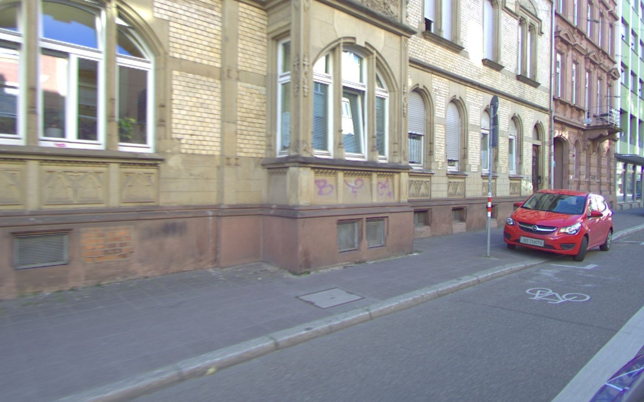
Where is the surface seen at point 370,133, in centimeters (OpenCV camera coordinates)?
(95, -130, 807)

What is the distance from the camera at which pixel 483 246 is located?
1003 centimetres

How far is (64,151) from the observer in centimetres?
509

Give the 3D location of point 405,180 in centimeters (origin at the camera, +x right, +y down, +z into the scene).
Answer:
(176, -42, 873)

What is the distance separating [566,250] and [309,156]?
6.17 meters

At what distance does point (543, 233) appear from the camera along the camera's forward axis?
926cm

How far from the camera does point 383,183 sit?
8.34 meters

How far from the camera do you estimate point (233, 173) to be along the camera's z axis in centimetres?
687

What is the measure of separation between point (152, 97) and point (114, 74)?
0.72 m

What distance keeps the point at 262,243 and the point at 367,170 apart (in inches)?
94.9

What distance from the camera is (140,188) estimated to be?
5.94 meters

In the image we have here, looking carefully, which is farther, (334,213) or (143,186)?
(334,213)

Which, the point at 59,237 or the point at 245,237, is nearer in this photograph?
the point at 59,237

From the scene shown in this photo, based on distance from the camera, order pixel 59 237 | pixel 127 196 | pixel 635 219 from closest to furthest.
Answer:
pixel 59 237
pixel 127 196
pixel 635 219

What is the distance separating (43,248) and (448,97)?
10.7 m

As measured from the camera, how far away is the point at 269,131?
7321mm

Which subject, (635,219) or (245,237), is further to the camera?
(635,219)

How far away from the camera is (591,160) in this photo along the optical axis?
22773 mm

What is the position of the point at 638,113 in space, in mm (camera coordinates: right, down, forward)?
(22506, -6063, 30391)

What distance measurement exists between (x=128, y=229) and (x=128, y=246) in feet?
0.81

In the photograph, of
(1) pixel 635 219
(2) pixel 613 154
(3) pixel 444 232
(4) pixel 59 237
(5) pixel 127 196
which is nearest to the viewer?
(4) pixel 59 237

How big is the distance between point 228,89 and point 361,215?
127 inches

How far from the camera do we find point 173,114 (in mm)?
6161
